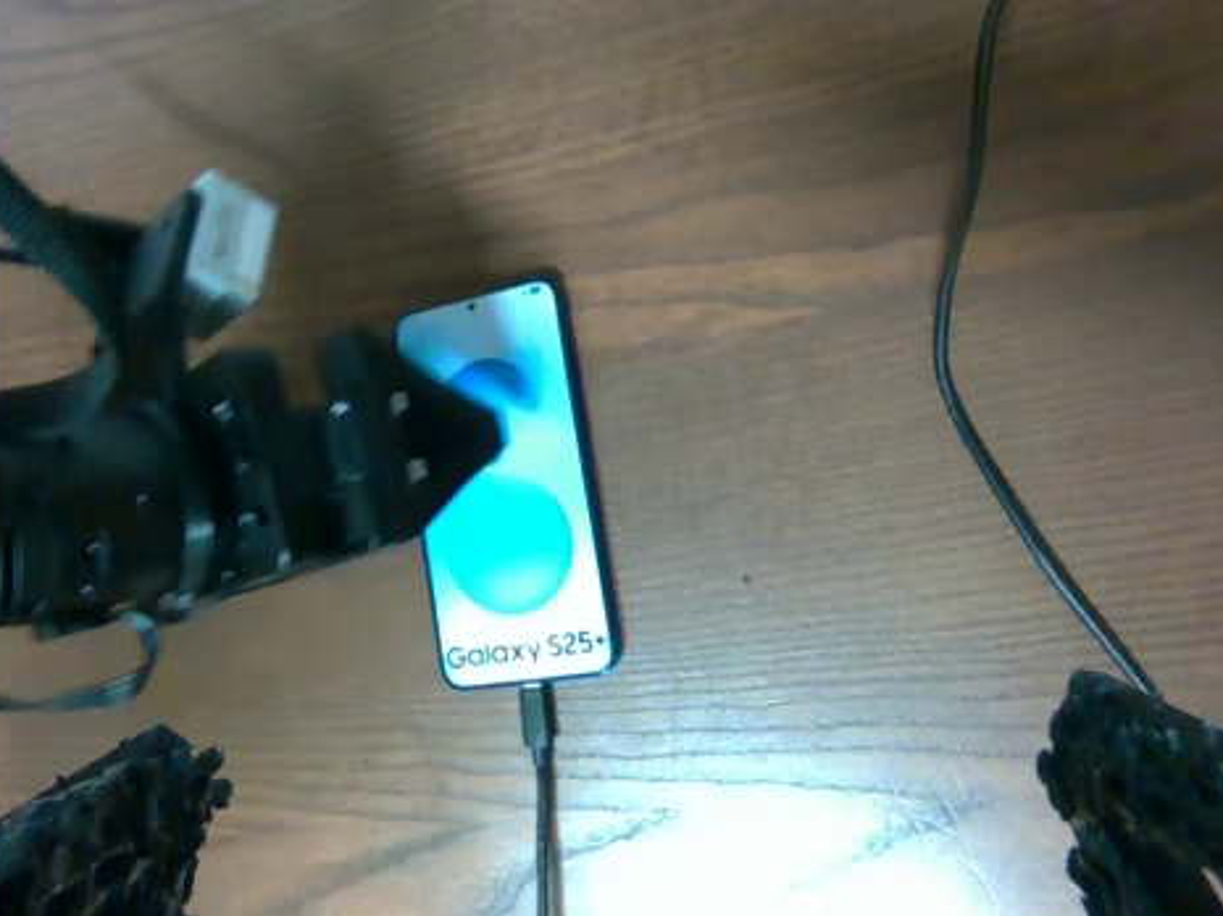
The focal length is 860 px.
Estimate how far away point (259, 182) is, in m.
0.39
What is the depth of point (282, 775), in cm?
37.4
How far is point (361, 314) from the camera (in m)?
0.37
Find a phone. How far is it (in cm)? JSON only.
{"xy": [514, 538], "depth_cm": 33.8}
